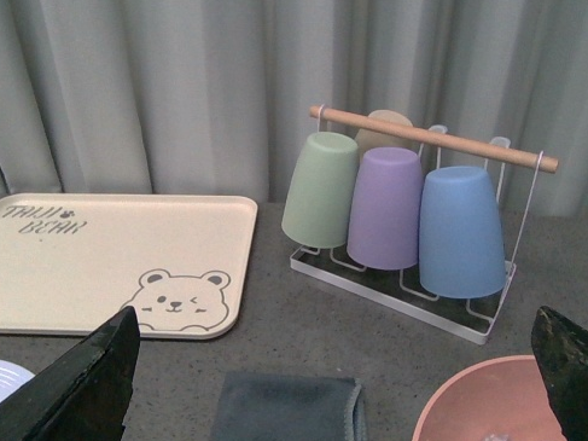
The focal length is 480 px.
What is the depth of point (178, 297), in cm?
52.7
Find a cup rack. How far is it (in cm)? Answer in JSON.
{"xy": [467, 319], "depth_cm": 48.7}
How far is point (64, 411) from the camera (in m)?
0.07
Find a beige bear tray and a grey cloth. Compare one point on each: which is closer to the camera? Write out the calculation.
Beige bear tray: pixel (48, 262), depth ≈ 58.8 cm
Grey cloth: pixel (287, 434), depth ≈ 37.7 cm
Depths: 37.7 < 58.8
Closer: grey cloth
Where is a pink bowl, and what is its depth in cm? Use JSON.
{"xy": [496, 398], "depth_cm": 33.0}
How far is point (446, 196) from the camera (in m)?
0.42
